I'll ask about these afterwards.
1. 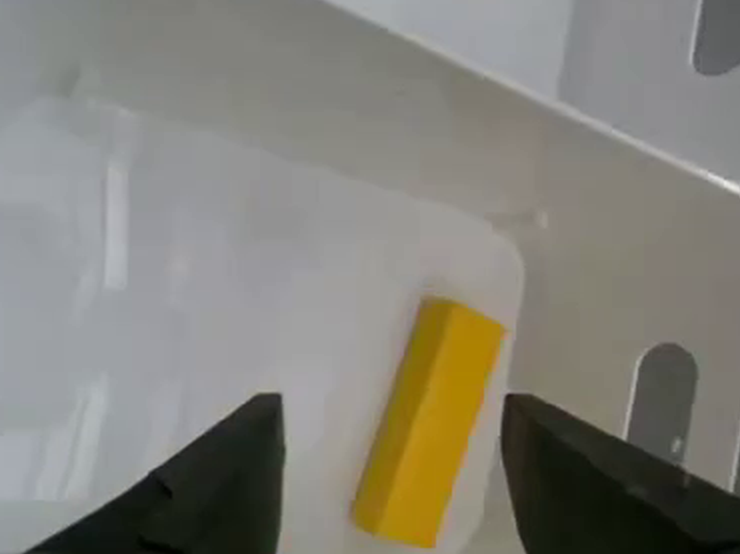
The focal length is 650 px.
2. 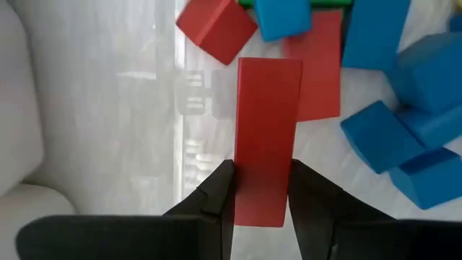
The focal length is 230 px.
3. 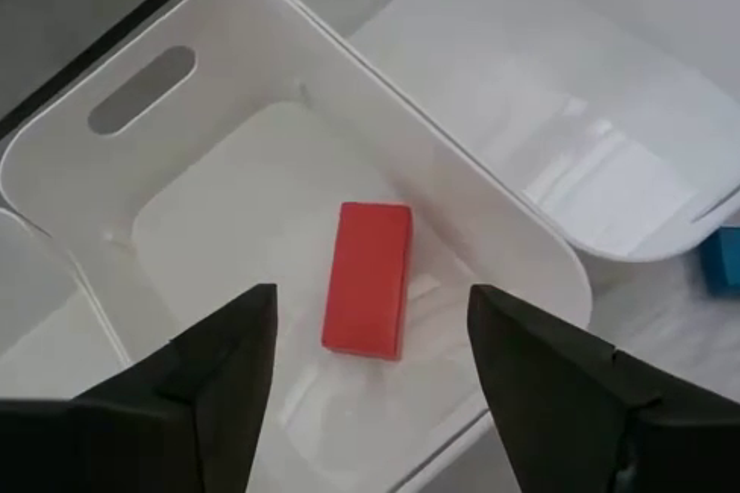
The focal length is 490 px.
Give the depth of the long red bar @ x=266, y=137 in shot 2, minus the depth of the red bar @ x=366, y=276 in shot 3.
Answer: -0.101 m
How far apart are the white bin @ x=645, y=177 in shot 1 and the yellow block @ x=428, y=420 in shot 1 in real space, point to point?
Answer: 0.093 m
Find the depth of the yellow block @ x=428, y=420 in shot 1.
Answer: 0.203 m
